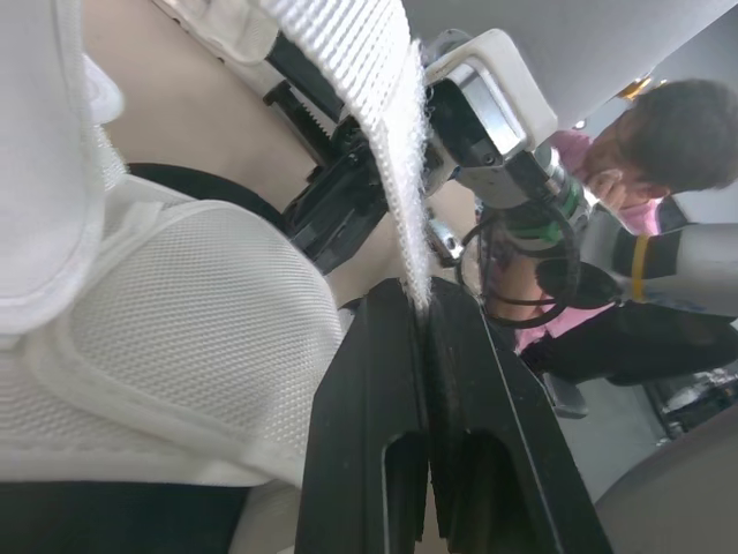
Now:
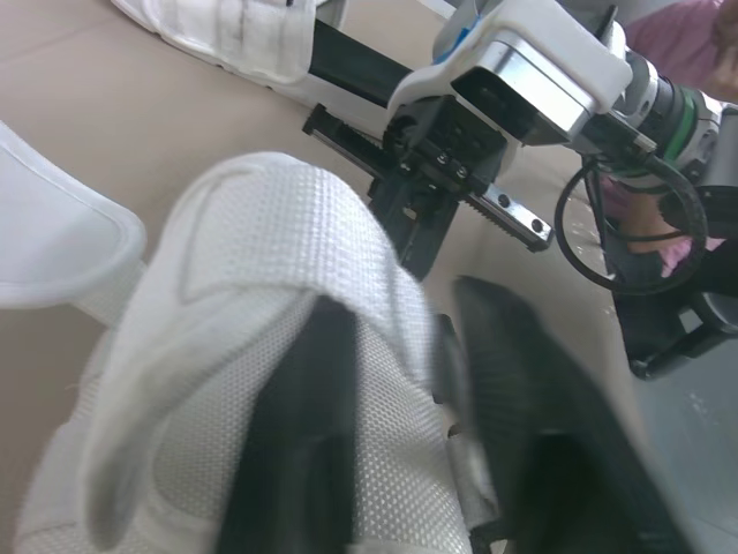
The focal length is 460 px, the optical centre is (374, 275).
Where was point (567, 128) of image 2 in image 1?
[503, 153]
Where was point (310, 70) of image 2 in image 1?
[267, 58]
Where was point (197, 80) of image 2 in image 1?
[150, 25]
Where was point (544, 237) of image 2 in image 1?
[455, 255]
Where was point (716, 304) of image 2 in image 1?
[552, 384]
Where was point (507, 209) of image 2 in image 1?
[431, 218]
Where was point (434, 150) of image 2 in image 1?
hidden
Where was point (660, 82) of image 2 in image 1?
[558, 164]
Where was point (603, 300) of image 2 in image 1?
hidden
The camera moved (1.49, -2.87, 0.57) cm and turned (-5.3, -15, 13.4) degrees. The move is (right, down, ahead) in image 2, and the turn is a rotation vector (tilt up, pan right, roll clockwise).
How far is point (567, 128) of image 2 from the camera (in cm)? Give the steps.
In image 1: (503, 153)
Lens distortion: small
Without the rotation = (503, 153) rotated by (5.3, 15, -13.4) degrees = (609, 43)
Shift in y = 43 - 128 = -85 px
Pixels from centre = 43 - 275 = -232 px
Depth = (focal length × move down - pixels from centre × move ahead) / shift = (460 × (-2.87) - (-232) × 0.57) / (-85) = (-1320.2 - (-132.24)) / (-85) = -1187.96 / (-85) = 14.0 cm
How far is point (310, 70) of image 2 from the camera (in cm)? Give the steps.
In image 1: (267, 58)
Lens distortion: small
Without the rotation = (267, 58) rotated by (5.3, 15, -13.4) degrees = (334, 31)
Shift in y = 31 - 70 = -39 px
Pixels from centre = 31 - 275 = -244 px
Depth = (focal length × move down - pixels from centre × move ahead) / shift = (460 × (-2.87) - (-244) × 0.57) / (-39) = (-1320.2 - (-139.08)) / (-39) = -1181.12 / (-39) = 30.3 cm
